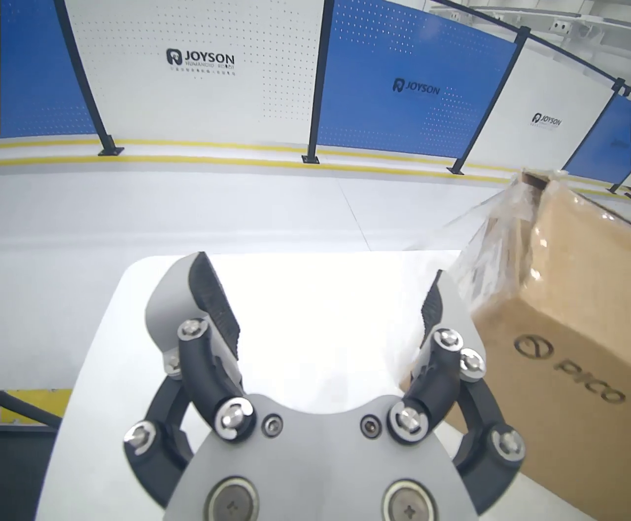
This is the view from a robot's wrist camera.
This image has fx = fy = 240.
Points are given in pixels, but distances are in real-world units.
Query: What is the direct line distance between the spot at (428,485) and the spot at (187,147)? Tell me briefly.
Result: Just about 2.18 m.
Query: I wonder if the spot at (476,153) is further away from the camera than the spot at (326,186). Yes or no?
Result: yes
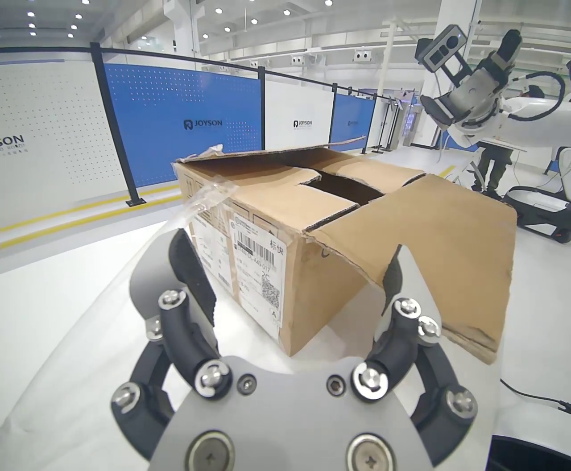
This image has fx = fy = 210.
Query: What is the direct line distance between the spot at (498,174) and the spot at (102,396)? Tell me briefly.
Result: Just about 3.46 m.
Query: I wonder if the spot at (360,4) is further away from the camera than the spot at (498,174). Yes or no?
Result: yes
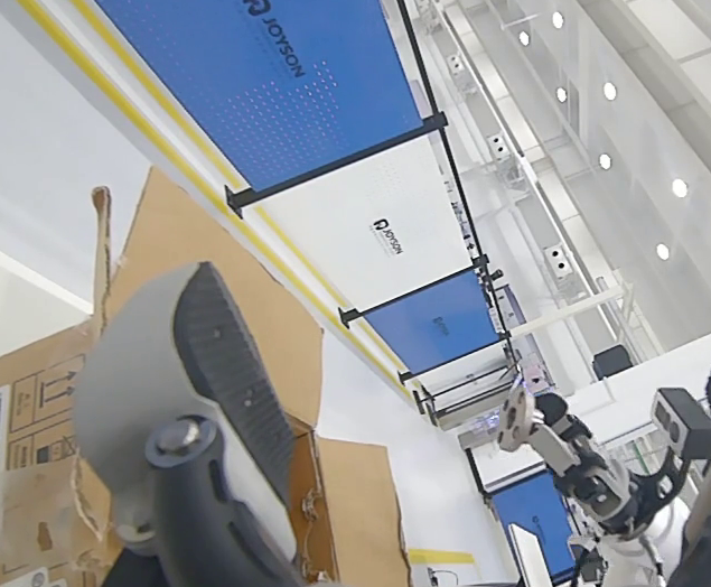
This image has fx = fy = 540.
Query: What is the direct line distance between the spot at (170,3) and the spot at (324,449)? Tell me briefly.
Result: Just about 2.00 m.
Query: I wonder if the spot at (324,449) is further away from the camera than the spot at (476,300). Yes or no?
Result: no
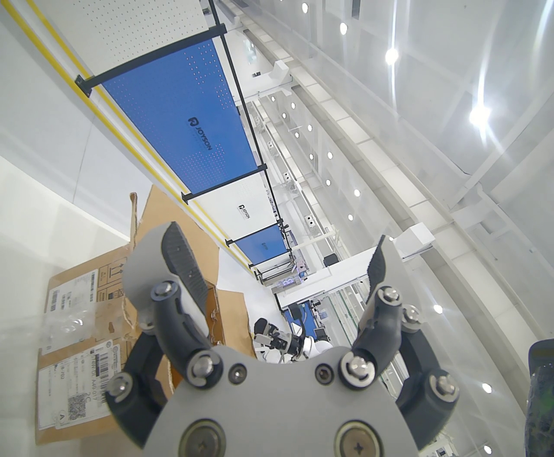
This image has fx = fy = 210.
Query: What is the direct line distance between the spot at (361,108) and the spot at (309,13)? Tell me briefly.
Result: Just about 3.52 m.
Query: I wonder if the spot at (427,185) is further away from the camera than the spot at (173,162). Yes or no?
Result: yes
